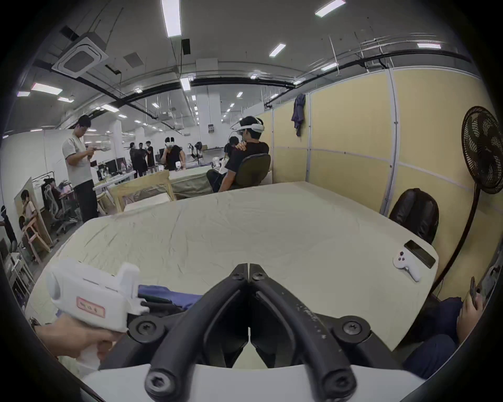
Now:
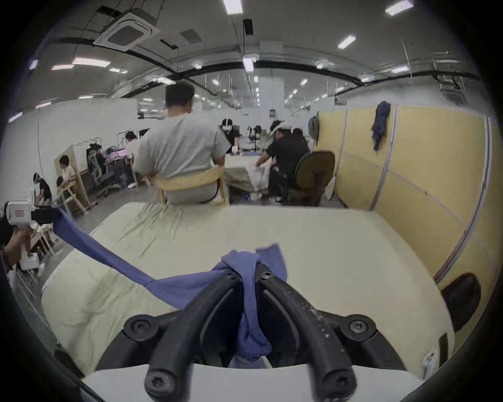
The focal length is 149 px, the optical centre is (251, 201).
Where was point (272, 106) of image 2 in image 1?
[210, 121]
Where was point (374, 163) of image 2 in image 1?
[299, 148]
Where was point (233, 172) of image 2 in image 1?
[179, 182]
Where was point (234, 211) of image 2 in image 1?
[180, 202]
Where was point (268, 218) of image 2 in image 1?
[207, 200]
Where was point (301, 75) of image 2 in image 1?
[236, 88]
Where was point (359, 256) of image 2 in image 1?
[286, 205]
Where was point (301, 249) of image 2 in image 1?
[234, 210]
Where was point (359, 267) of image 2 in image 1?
[286, 211]
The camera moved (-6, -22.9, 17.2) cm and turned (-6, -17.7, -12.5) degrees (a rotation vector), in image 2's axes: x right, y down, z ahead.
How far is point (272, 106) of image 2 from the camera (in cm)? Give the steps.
Match in image 1: (210, 121)
Lens distortion: too large to triangulate
Depth by eye ≈ 523.7 cm
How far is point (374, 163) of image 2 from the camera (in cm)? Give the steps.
Match in image 1: (299, 148)
Lens distortion: too large to triangulate
Depth by eye ≈ 117.5 cm
